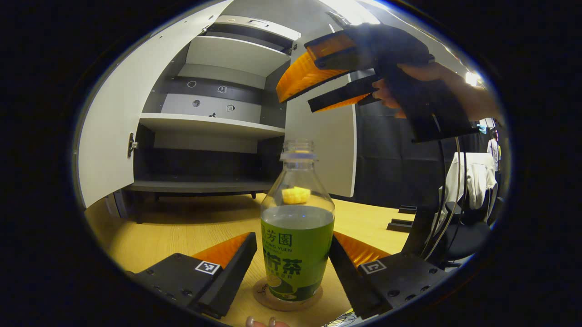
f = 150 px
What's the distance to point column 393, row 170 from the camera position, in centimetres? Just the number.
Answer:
91.9
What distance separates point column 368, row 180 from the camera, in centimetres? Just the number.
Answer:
103.8
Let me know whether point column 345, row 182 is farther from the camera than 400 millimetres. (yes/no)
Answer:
No
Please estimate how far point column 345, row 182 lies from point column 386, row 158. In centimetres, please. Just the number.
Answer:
89.0
